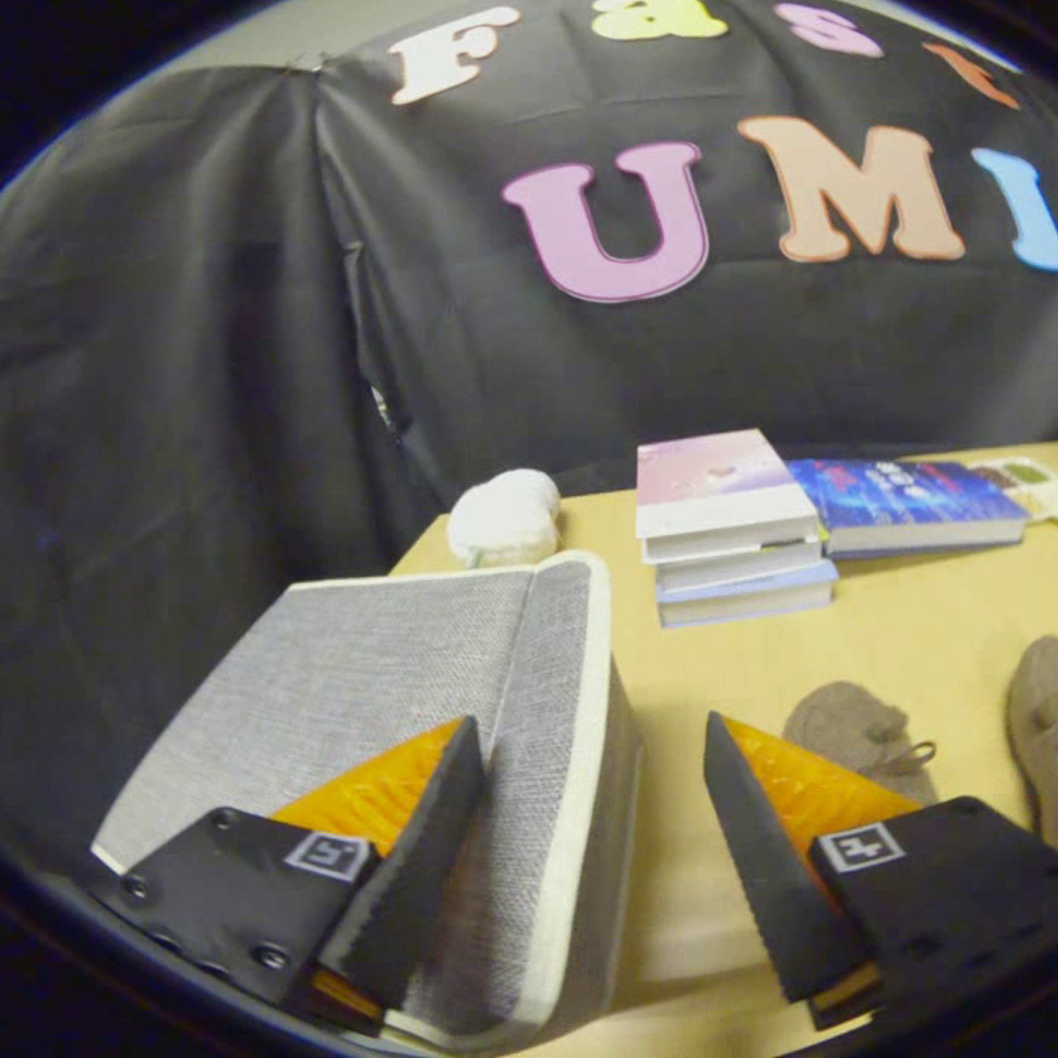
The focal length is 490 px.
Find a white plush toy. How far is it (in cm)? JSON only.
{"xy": [504, 513], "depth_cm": 54.4}
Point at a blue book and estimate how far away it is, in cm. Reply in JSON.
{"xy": [790, 591], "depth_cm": 43.1}
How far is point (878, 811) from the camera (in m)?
0.079
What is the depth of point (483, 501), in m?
0.559
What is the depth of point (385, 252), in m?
0.673
